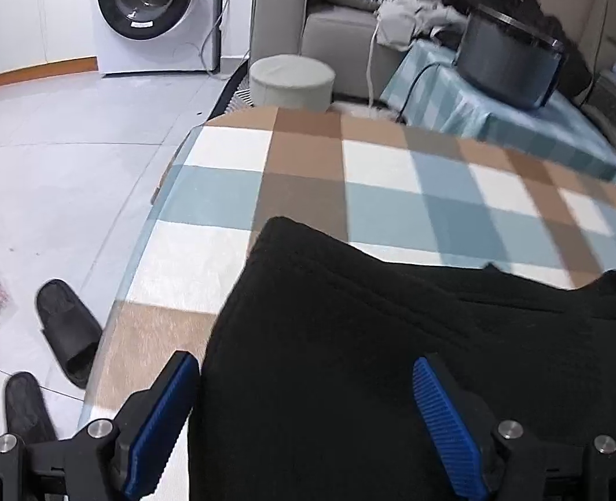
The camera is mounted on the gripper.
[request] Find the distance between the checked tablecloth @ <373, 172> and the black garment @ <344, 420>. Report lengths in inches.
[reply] 9.3 in
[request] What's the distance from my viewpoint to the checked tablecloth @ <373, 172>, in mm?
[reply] 323 mm
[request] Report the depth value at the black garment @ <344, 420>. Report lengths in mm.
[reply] 145 mm
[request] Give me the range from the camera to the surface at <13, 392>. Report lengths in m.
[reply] 0.542 m
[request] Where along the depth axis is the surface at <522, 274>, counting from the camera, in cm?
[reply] 26.8 cm
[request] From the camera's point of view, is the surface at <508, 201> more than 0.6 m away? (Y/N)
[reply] N
